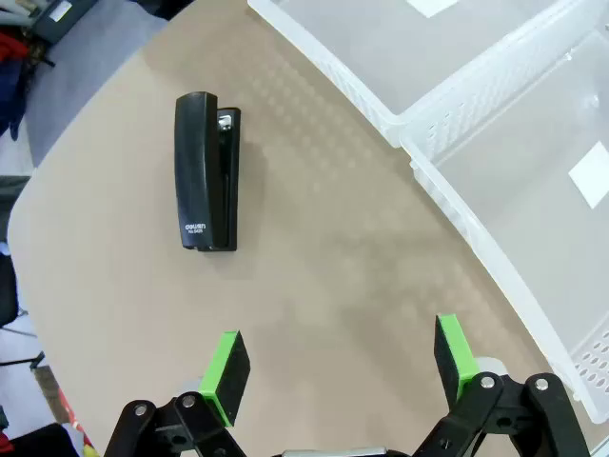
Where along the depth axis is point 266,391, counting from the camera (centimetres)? 24.8
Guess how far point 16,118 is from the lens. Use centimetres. 170.9
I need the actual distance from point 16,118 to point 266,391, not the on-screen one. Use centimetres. 264.6
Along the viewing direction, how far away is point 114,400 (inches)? 11.1
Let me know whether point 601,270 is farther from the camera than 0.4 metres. No
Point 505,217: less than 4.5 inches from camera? No
